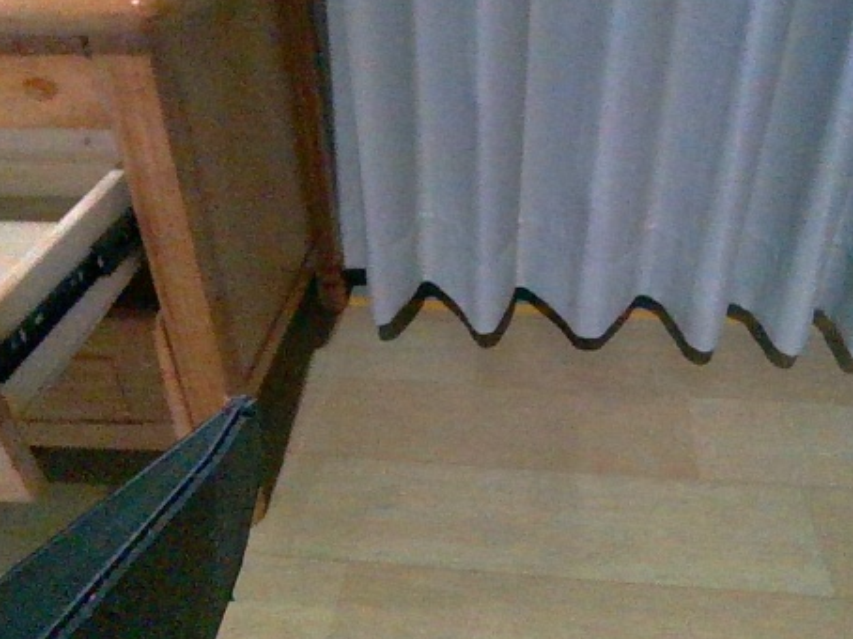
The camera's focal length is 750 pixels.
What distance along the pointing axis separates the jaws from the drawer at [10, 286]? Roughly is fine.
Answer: around 28 cm
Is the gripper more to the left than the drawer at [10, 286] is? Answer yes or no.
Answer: no
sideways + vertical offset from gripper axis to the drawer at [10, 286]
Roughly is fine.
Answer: left 29 cm, then down 16 cm
